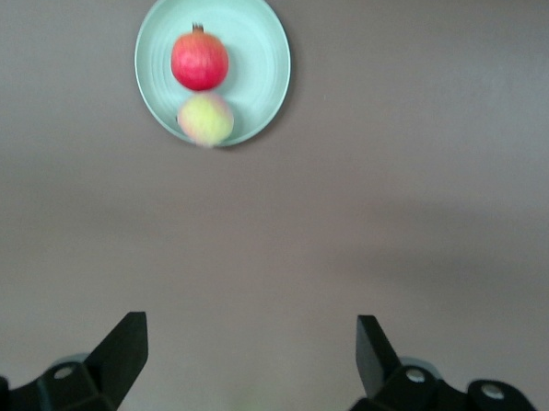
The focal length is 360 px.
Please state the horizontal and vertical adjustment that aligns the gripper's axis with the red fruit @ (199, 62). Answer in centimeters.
9.2 cm left, 19.6 cm up
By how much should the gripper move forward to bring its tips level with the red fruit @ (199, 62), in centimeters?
33.8 cm
